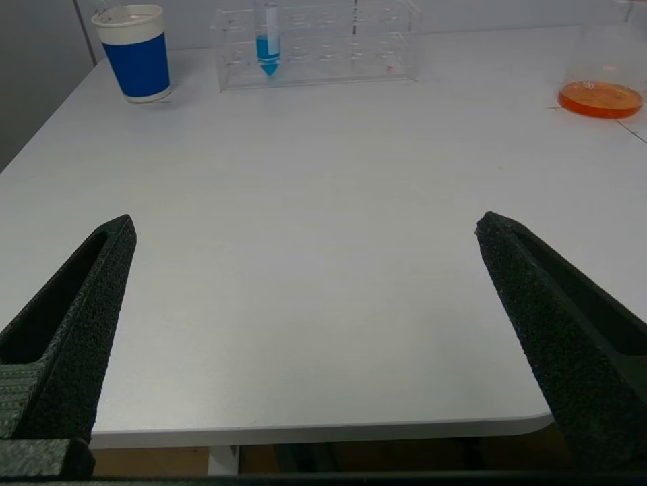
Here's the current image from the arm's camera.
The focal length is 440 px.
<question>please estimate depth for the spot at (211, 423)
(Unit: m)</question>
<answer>Close to 0.212 meters.</answer>
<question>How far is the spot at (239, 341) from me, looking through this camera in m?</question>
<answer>Roughly 0.248 meters from the viewpoint.</answer>
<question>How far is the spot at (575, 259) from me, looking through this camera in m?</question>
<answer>I'd say 0.300 meters.</answer>
